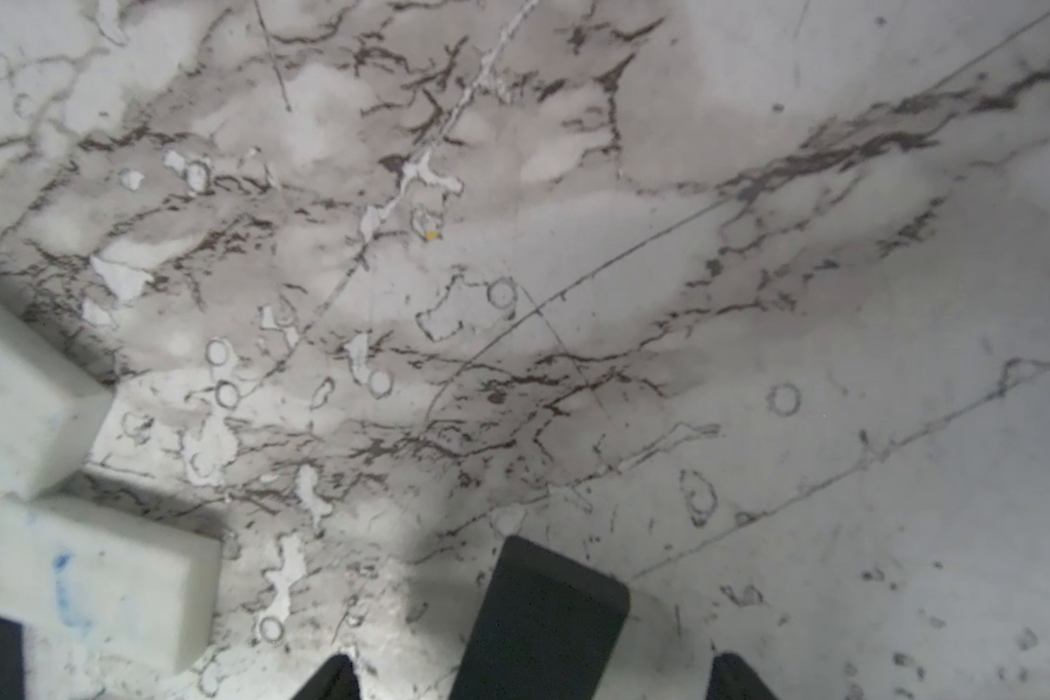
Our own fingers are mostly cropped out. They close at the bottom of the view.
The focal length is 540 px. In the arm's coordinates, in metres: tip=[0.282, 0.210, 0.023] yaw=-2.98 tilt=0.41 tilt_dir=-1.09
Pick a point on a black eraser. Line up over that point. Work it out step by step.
Black eraser: at (525, 678)
Going straight down, the gripper lands at: (544, 679)
Offset right in the image ≈ -0.003 m
Offset up in the image ≈ -0.001 m
Image right, in the arm's axes = (cos(yaw), sin(yaw)) = (cos(-2.98), sin(-2.98)) = (-0.987, -0.161)
Image up, in the arm's axes = (-sin(yaw), cos(yaw)) = (0.161, -0.987)
Move = offset right · image right + offset up · image up = -0.003 · (-0.987, -0.161) + (-0.001) · (0.161, -0.987) = (0.003, 0.001) m
New position = tip + move = (0.282, 0.210) + (0.003, 0.001) = (0.285, 0.211) m
Length of the move = √(0.003² + 0.001²) = 0.003 m
Already lined up (within 0.02 m)? 0.003 < 0.02, so yes
